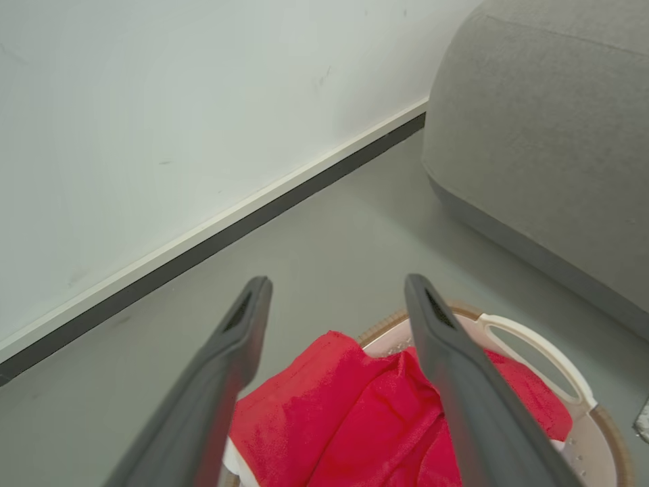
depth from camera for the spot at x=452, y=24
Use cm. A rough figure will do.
About 68 cm.
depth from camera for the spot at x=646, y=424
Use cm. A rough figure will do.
About 36 cm.
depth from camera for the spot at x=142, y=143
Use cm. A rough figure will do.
About 46 cm.
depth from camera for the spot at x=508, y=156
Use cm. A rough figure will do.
About 39 cm.
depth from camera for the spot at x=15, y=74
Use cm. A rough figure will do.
About 34 cm.
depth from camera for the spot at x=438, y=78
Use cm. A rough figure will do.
About 44 cm.
